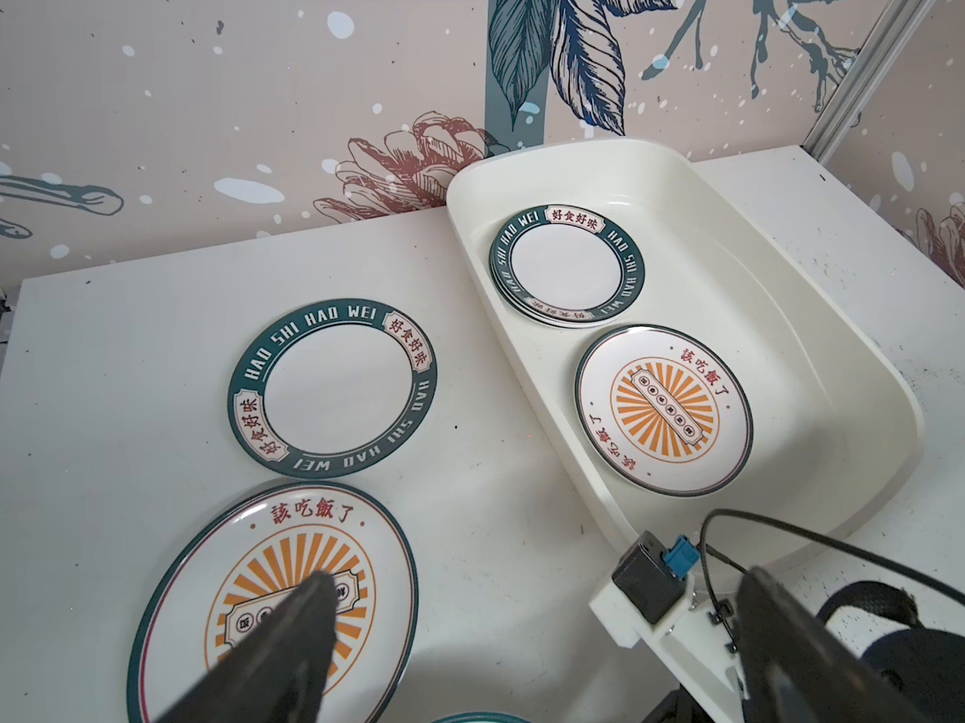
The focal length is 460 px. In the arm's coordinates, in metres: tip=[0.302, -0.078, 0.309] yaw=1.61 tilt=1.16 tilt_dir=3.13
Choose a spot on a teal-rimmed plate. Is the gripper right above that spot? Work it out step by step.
Teal-rimmed plate: pixel (331, 387)
Where the gripper would land: (480, 694)
Error right in the picture ≈ -0.156 m
Error up in the picture ≈ 0.218 m
Picture right, in the arm's axes = (cos(yaw), sin(yaw)) = (cos(1.61), sin(1.61)) = (-0.039, 0.999)
Picture up, in the arm's axes = (-sin(yaw), cos(yaw)) = (-0.999, -0.039)
Move = error right × picture right + error up × picture up = -0.156 × (-0.039, 0.999) + 0.218 × (-0.999, -0.039) = (-0.212, -0.164) m
Target = tip + move = (0.302, -0.078) + (-0.212, -0.164) = (0.090, -0.242) m
Distance to move = √((-0.212)² + (-0.164)²) = 0.268 m
Lined up (within 0.02 m)? 0.268 ≥ 0.02, so no
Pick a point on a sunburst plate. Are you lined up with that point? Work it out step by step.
Sunburst plate: pixel (244, 584)
Where the gripper would land: (480, 694)
Error right in the picture ≈ -0.177 m
Error up in the picture ≈ 0.061 m
Picture right, in the arm's axes = (cos(yaw), sin(yaw)) = (cos(1.61), sin(1.61)) = (-0.039, 0.999)
Picture up, in the arm's axes = (-sin(yaw), cos(yaw)) = (-0.999, -0.039)
Move = error right × picture right + error up × picture up = -0.177 × (-0.039, 0.999) + 0.061 × (-0.999, -0.039) = (-0.054, -0.179) m
Target = tip + move = (0.302, -0.078) + (-0.054, -0.179) = (0.248, -0.257) m
Distance to move = √((-0.054)² + (-0.179)²) = 0.187 m
Lined up (within 0.02 m)? 0.187 ≥ 0.02, so no
